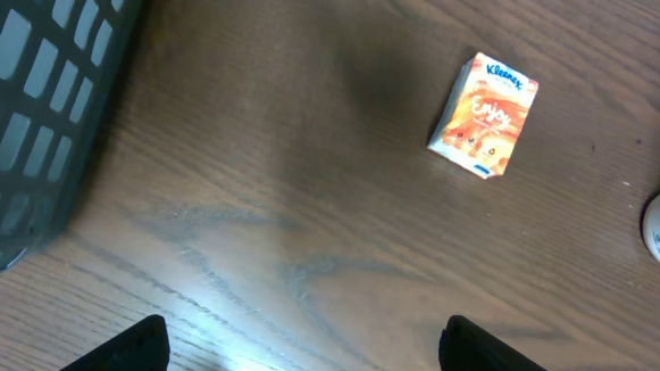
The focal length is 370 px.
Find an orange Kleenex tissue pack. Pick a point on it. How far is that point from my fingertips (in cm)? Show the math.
Where the fingertips would meet: at (298, 336), depth ≈ 9.5 cm
Orange Kleenex tissue pack: at (477, 131), depth ≈ 24.9 cm
Ahead = object depth - fingertip depth = 24.9 - 9.5 = 15.4 cm
Right of the fingertips ≈ 12.0 cm
Down from the fingertips ≈ -8.4 cm
Distance = √(ahead² + right² + down²) = √(15.4² + 12.0² + (-8.4)²) = 21.3 cm
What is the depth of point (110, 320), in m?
0.252
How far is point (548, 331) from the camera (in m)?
0.271
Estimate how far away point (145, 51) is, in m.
0.268
